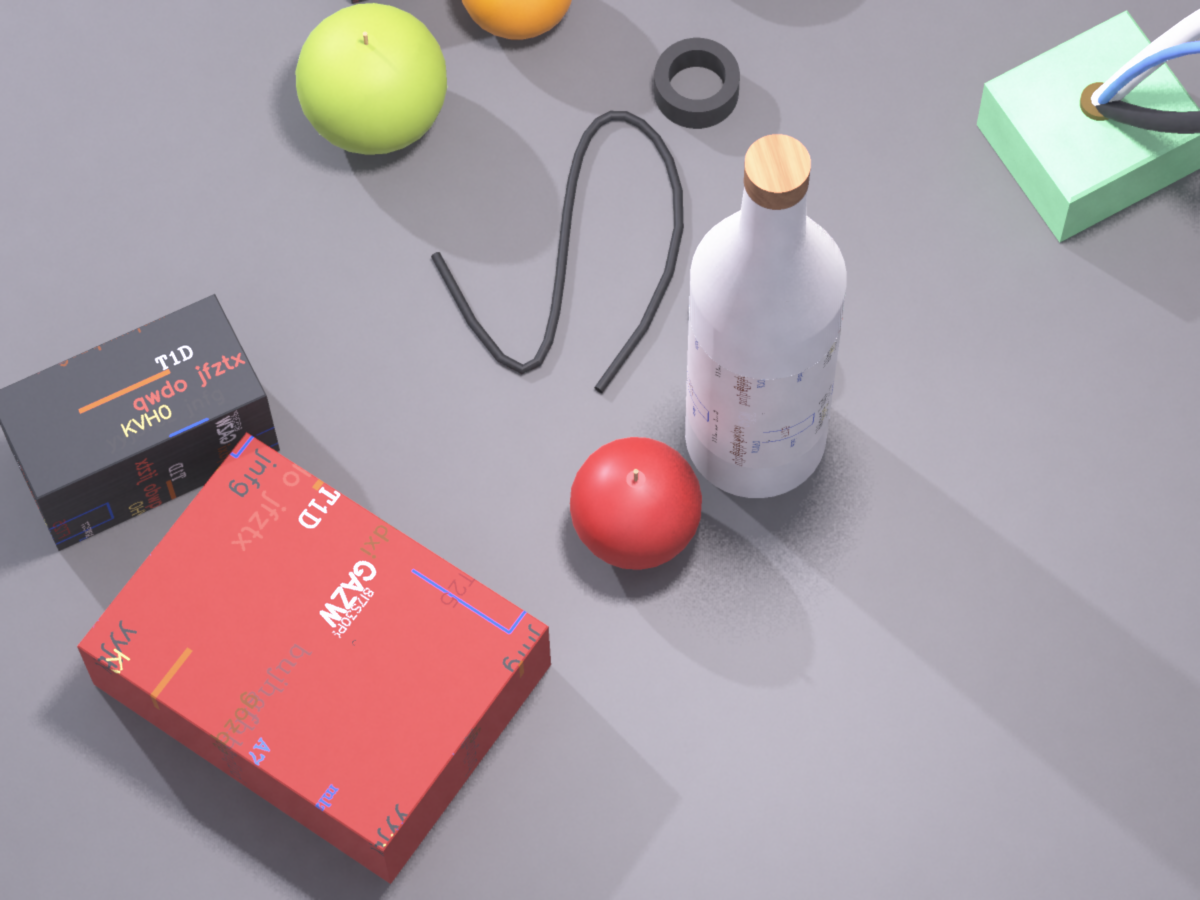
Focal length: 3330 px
For the log: distance between the surface at (175, 462) and the bottle at (764, 332)? (in metres) 0.34 metres.
What distance is the surface at (785, 127) from the camera at? (in metres) 1.86 metres.
Tell me if the box at (134, 420) is nearer to the camera than 4 metres. Yes or no? Yes.
Is the bottle at (764, 332) farther from the camera than the surface at (51, 220), or is it the other way around? The surface at (51, 220).
Would the surface at (313, 60) be more than 1 metre from the camera in this shot? Yes or no? Yes.
